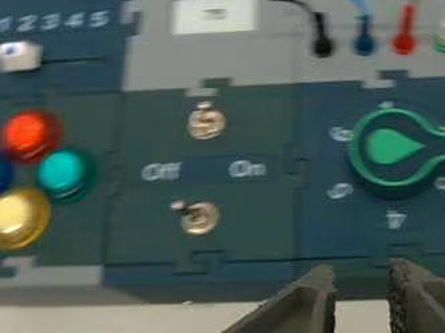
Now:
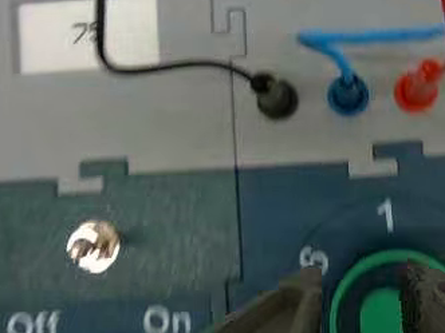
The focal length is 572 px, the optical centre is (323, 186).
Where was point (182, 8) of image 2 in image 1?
[269, 2]
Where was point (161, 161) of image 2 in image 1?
[250, 79]
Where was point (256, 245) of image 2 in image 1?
[305, 126]
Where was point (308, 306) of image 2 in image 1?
on the gripper
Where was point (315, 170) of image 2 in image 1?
[343, 85]
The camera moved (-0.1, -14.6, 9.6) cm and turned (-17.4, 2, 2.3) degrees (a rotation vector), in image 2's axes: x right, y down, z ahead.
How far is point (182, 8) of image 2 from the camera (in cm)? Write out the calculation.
Match in image 1: (269, 2)
Lens distortion: small
Corrected for the turn = (269, 2) rotated by (17.4, -2, -2.3) degrees = (225, -216)
Shift in y = -216 - 8 = -224 px
Pixels from centre = -216 - 186 = -402 px
Depth = (focal length · move down - pixels from centre · move ahead) / shift = (572 · (-14.6) - (-402) · 9.6) / (-224) = (-8351.2 - (-3859.2)) / (-224) = -4492 / (-224) = 20.1 cm
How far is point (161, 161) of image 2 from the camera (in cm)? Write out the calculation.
Match in image 1: (250, 79)
Lens distortion: small
Corrected for the turn = (250, 79) rotated by (17.4, -2, -2.3) degrees = (212, -115)
Shift in y = -115 - 161 = -276 px
Pixels from centre = -115 - 186 = -301 px
Depth = (focal length · move down - pixels from centre · move ahead) / shift = (572 · (-14.6) - (-301) · 9.6) / (-276) = (-8351.2 - (-2889.6)) / (-276) = -5461.6 / (-276) = 19.8 cm
